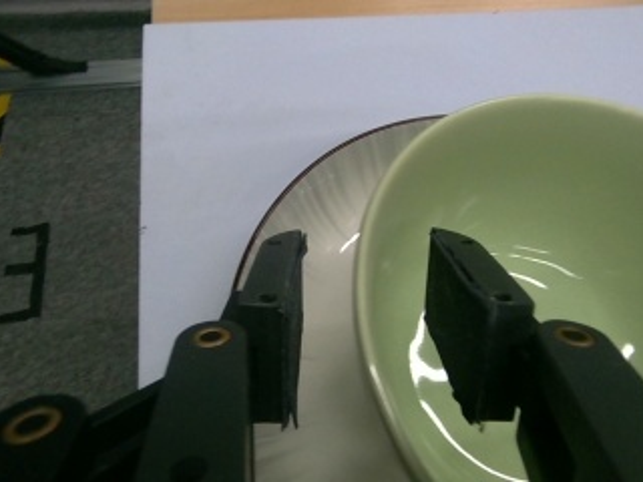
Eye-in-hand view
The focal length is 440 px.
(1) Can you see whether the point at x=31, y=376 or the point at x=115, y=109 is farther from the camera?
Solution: point at x=115, y=109
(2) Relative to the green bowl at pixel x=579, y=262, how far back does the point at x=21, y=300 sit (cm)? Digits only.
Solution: 62.7
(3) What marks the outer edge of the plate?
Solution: A thin dark rim line
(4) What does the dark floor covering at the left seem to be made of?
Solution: It seems to be made of grey carpet.
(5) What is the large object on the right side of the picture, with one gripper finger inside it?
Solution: A green bowl
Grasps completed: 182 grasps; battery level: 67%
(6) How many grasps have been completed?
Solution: 182 grasps
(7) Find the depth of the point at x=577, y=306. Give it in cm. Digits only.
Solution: 14.1
